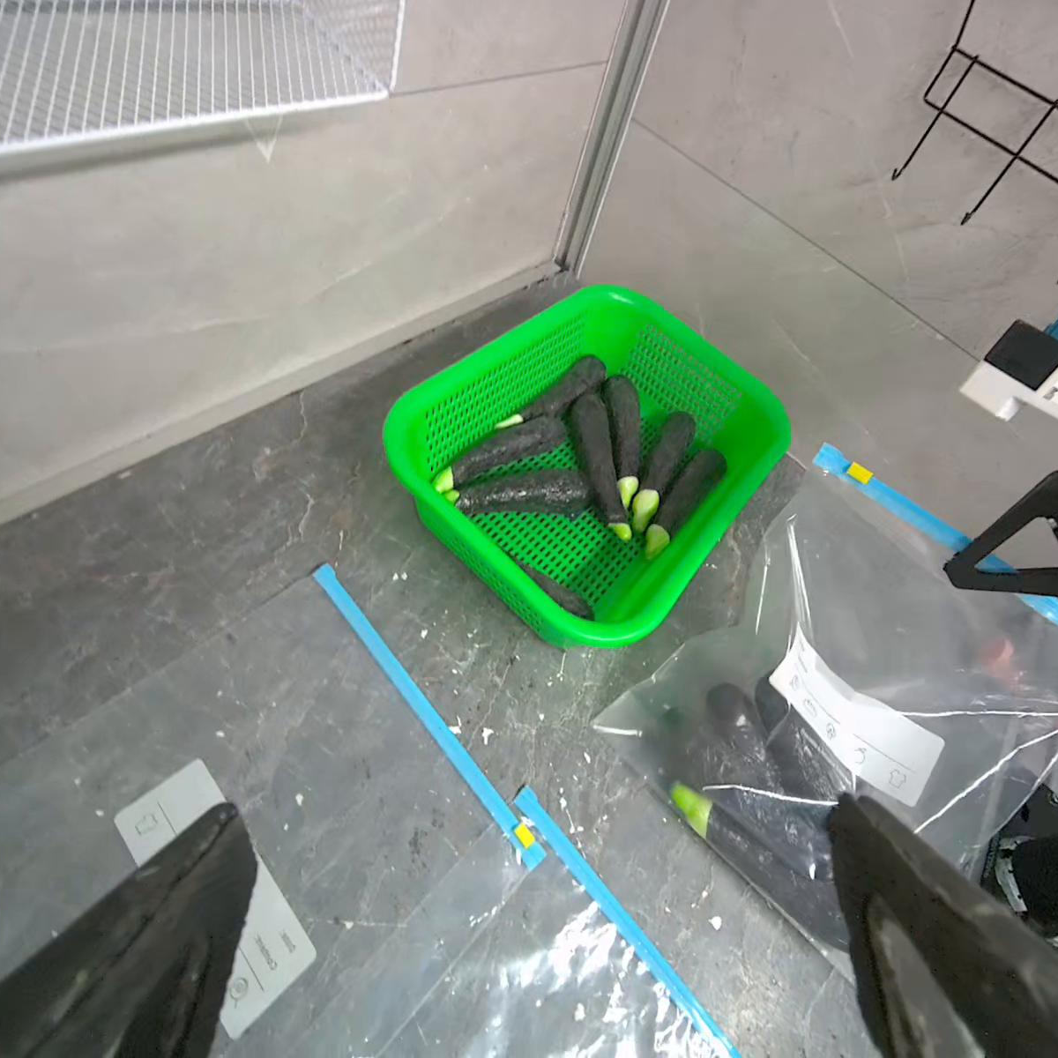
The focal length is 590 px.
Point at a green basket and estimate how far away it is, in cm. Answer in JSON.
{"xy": [611, 324], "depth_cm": 67.9}
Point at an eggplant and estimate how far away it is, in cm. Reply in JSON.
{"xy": [699, 475], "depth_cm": 61.8}
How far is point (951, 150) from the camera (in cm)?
56.0
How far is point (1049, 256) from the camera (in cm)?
55.0
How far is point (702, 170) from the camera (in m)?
0.724
